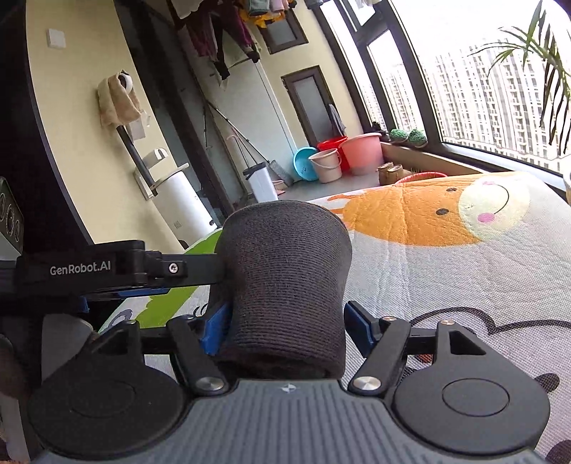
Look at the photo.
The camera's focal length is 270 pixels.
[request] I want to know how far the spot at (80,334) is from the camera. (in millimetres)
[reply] 121 mm.
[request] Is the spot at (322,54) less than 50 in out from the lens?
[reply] No.
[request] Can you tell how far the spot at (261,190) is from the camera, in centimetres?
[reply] 252.8 cm.
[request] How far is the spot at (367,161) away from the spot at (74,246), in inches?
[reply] 88.1 in.
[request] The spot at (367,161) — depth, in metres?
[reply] 2.212 m.
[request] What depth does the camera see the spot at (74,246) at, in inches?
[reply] 18.9 in.
